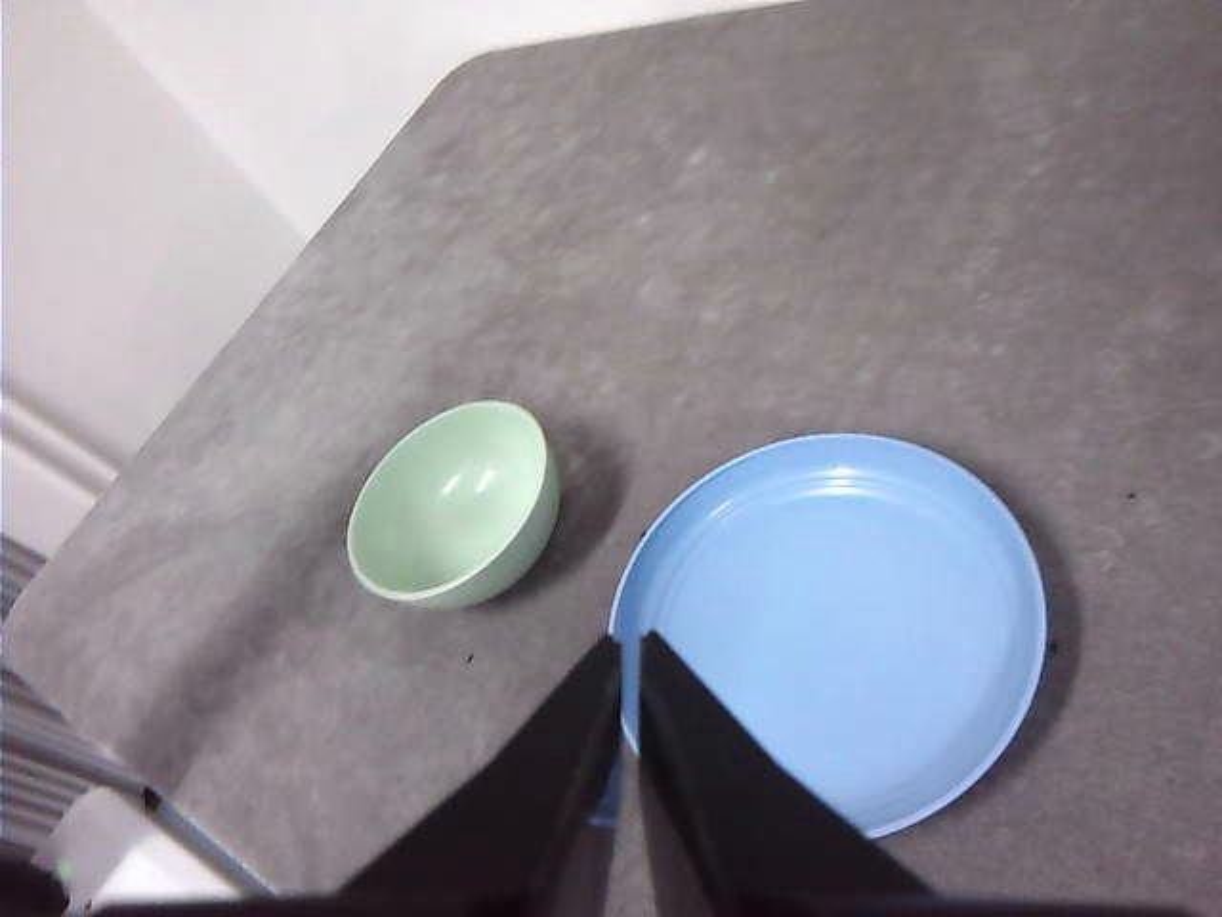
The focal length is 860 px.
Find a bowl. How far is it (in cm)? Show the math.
Location: (453, 505)
Edges: (350, 563), (554, 461)
Size in pixels = sqrt((554 - 350)**2 + (563 - 461)**2) = 228 px
Physical size ~ 13.8 cm
Distance from the camera = focal length * physical size / size in pixels = 860 * 13.8 / 228 = 52.1 cm
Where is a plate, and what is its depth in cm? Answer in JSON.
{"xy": [829, 621], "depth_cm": 40.9}
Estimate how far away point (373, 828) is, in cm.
45.1
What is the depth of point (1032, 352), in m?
0.45
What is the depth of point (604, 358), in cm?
58.8
